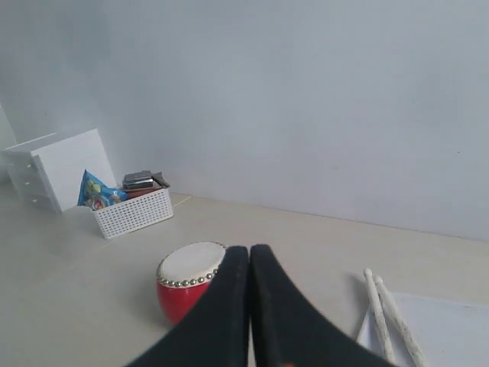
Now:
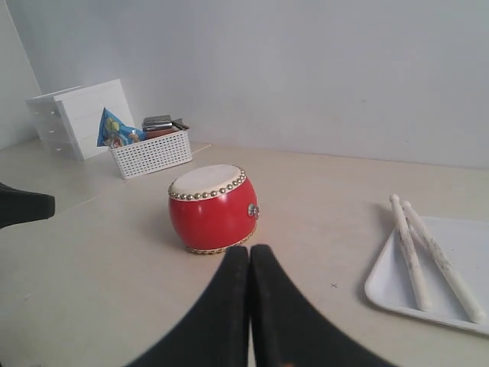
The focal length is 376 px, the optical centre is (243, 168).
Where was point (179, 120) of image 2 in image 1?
[159, 174]
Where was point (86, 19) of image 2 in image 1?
[63, 73]
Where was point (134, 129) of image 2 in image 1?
[115, 190]
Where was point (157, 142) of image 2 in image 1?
[139, 201]
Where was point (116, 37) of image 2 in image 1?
[94, 92]
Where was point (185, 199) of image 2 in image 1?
[173, 286]
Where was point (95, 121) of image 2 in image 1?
[73, 174]
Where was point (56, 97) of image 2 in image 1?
[33, 152]
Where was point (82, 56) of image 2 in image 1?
[58, 106]
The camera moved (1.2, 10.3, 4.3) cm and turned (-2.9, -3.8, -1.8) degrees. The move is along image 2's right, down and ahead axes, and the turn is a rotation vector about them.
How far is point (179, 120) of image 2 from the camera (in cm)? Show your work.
In image 1: (159, 174)
Lens distortion: small
Corrected for the turn = (159, 174) rotated by (2.9, 3.8, 1.8) degrees = (185, 153)
Shift in y = 153 - 120 = 33 px
Pixels from centre = 153 - 168 = -15 px
Depth = (focal length * move down - pixels from centre * move ahead) / shift = (376 * 10.3 - (-15) * 4.3) / 33 = (3872.8 - (-64.5)) / 33 = 3937.3 / 33 = 119.3 cm
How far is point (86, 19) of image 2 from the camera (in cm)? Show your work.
In image 1: (63, 73)
Lens distortion: small
Corrected for the turn = (63, 73) rotated by (2.9, 3.8, 1.8) degrees = (94, 50)
Shift in y = 50 - 19 = 31 px
Pixels from centre = 50 - 168 = -118 px
Depth = (focal length * move down - pixels from centre * move ahead) / shift = (376 * 10.3 - (-118) * 4.3) / 31 = (3872.8 - (-507.4)) / 31 = 4380.2 / 31 = 141.3 cm
